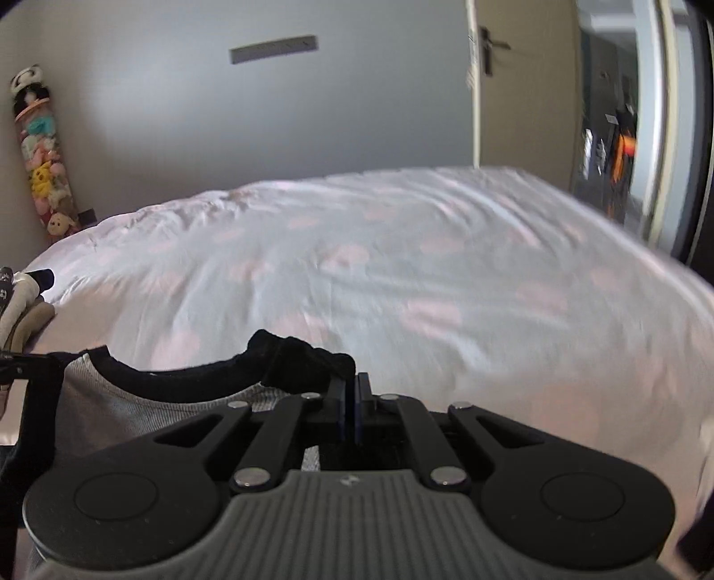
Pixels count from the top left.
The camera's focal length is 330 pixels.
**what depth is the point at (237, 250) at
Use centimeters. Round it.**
Around 55 centimeters.

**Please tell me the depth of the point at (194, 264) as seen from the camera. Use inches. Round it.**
Around 21 inches.

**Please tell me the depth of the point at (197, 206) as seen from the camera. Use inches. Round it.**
Around 32 inches.

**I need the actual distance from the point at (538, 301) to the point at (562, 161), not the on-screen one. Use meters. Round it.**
Around 1.74 meters.

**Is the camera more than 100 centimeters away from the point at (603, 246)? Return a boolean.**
False

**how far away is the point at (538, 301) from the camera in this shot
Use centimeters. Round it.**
Around 37 centimeters.

